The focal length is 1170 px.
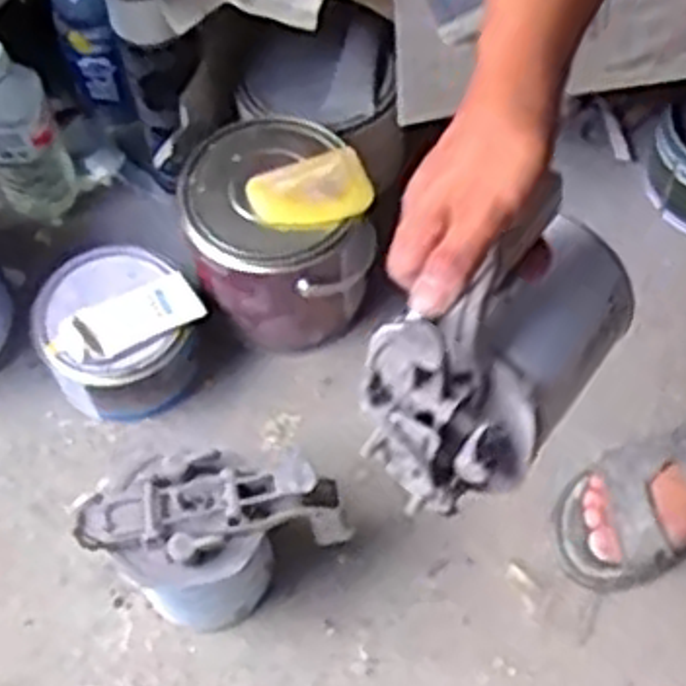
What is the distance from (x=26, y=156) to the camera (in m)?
1.112

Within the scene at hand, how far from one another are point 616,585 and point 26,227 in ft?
2.236

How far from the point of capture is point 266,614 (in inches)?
39.25

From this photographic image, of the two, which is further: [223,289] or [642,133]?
[642,133]

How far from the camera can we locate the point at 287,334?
3.578 ft

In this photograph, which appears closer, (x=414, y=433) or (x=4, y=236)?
(x=414, y=433)

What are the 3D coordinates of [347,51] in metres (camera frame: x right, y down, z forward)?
(0.004, -0.277, 1.100)

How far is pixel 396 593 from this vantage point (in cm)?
99.7

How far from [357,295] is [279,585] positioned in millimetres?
272

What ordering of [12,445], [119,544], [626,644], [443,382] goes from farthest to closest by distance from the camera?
[12,445] → [626,644] → [119,544] → [443,382]

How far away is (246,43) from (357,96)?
0.390ft

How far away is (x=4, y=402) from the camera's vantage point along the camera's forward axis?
3.638ft

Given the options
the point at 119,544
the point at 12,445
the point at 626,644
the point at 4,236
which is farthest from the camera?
the point at 4,236

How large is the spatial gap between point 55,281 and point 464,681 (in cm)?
49.2

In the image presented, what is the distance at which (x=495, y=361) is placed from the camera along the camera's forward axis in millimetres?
615

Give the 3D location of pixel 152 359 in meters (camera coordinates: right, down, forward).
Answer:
(-0.164, 0.014, 1.031)

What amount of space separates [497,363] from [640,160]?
668mm

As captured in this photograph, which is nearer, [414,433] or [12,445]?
[414,433]

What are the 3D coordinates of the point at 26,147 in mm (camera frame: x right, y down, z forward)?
(-290, -181, 1088)

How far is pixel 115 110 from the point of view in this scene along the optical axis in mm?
1237

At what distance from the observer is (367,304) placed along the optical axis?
1113 millimetres

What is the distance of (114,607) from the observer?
3.314 ft

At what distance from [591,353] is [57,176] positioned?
683 mm
